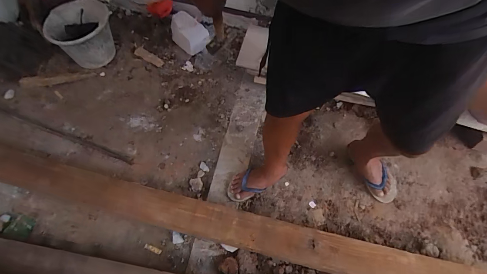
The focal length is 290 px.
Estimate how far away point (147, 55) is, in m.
1.50
